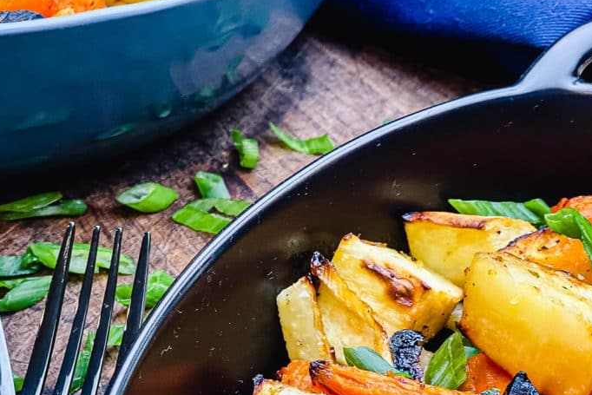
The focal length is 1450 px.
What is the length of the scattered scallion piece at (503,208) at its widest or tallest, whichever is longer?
25 mm
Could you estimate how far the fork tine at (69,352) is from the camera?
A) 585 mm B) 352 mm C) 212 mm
B) 352 mm
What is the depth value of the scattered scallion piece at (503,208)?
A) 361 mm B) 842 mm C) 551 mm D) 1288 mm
A) 361 mm
